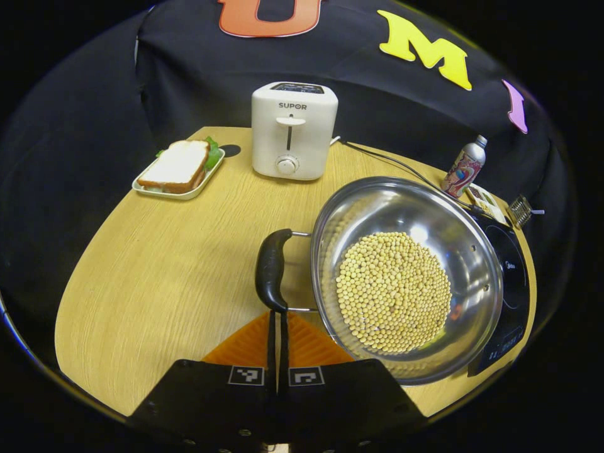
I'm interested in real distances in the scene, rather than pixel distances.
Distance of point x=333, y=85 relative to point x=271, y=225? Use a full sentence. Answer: The vector from point x=271, y=225 to point x=333, y=85 has a length of 48.5 cm.
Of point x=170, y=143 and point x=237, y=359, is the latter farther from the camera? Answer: No.
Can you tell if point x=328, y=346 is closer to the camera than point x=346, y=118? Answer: Yes.
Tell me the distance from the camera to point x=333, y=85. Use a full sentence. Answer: The scene depth at point x=333, y=85 is 42.0 cm.
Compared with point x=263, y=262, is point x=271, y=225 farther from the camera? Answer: Yes.
